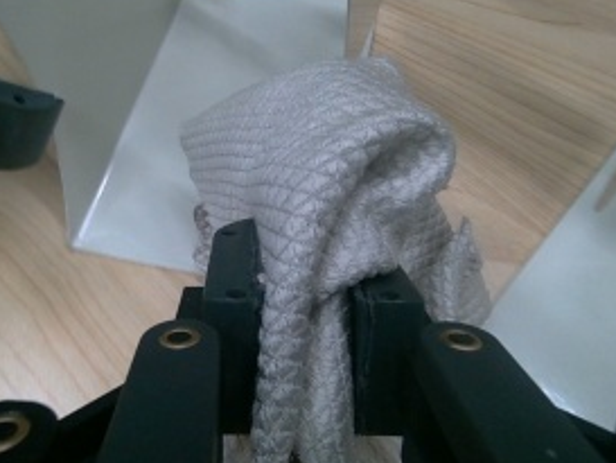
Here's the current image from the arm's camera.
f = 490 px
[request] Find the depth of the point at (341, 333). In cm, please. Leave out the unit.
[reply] 8.8
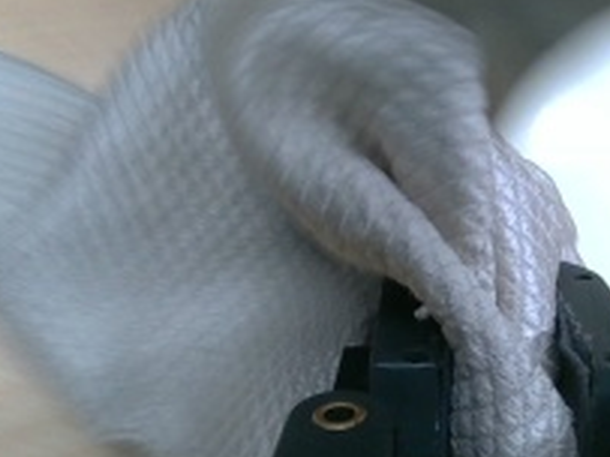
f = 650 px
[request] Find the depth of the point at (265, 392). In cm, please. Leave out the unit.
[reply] 10.7
